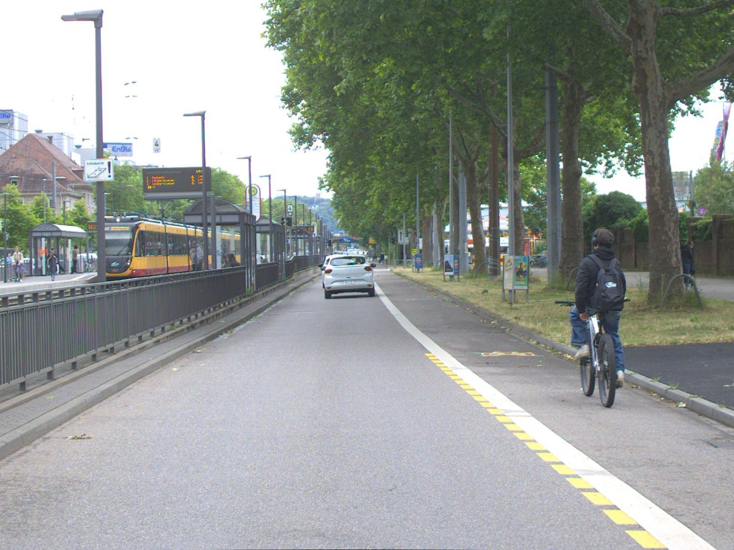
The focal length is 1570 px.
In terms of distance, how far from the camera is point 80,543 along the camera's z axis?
8.49m

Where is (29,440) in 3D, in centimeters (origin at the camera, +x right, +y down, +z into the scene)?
(-261, 127, 1211)

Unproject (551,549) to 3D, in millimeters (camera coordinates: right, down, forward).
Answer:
(976, 1448, 8351)

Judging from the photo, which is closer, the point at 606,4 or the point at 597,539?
the point at 597,539

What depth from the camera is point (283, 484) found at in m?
10.7

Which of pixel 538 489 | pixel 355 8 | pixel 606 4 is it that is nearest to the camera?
pixel 538 489

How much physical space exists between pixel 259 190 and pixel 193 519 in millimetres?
47349

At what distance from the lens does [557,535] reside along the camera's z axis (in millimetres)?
8877

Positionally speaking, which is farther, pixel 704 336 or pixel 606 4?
pixel 606 4

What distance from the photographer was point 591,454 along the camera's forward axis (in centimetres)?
1264

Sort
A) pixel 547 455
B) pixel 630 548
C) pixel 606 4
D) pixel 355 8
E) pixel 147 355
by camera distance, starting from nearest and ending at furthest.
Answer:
pixel 630 548 < pixel 547 455 < pixel 147 355 < pixel 355 8 < pixel 606 4

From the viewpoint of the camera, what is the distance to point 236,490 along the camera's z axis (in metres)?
10.3

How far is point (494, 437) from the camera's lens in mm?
13834

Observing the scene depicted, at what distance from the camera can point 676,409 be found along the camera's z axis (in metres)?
16.7

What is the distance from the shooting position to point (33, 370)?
15019mm

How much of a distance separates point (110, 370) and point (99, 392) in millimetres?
2313

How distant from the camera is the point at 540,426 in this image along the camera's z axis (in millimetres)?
14654

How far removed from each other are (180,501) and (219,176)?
27.1 metres

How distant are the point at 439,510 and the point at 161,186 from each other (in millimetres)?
29537

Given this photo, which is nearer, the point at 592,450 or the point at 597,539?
the point at 597,539

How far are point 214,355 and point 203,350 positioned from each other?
17.0 inches

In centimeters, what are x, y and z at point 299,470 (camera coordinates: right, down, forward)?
(-49, 142, 1148)

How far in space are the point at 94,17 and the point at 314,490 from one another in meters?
12.3
